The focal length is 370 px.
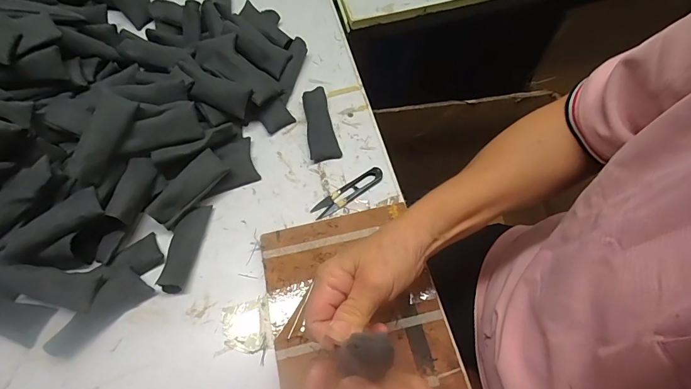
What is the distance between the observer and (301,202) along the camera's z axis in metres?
0.463

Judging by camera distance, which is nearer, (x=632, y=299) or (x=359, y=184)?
(x=632, y=299)

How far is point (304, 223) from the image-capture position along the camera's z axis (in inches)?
17.65

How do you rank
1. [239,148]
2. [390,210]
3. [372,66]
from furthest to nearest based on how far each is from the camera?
[372,66] → [239,148] → [390,210]

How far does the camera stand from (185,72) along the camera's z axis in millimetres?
480

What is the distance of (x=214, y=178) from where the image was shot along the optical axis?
453mm

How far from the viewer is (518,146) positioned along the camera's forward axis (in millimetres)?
317

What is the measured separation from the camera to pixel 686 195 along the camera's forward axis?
20.9 cm

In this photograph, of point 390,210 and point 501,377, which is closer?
point 501,377

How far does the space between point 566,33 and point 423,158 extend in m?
0.425

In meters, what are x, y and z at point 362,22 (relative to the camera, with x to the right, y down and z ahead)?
(0.028, -0.282, 0.604)

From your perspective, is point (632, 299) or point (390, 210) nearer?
point (632, 299)

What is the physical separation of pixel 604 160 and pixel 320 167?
307 millimetres

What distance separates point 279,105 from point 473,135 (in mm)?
593

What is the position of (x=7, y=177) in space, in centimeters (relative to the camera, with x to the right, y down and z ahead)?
(-38.6, -1.9, 42.0)

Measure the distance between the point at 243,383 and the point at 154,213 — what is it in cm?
21.3

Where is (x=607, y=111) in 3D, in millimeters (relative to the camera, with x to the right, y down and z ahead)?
(193, -61, 271)

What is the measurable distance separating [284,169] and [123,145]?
0.189m

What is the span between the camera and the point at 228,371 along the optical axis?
1.253ft

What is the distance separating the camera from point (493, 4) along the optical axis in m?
0.634

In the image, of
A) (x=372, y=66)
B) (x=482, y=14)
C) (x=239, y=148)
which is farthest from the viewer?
(x=372, y=66)

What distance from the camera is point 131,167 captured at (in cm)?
43.7

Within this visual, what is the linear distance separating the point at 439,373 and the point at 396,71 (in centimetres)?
58.6
